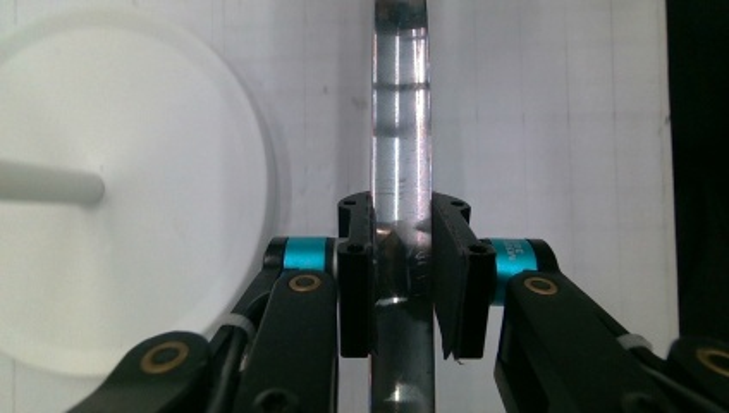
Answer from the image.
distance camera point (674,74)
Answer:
It's about 21.9 cm away.
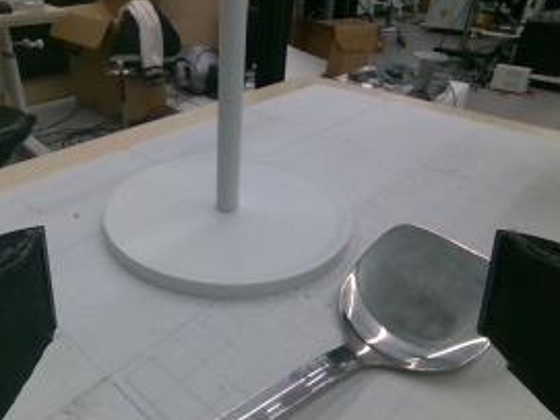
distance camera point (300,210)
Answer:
It's about 39.1 cm away.
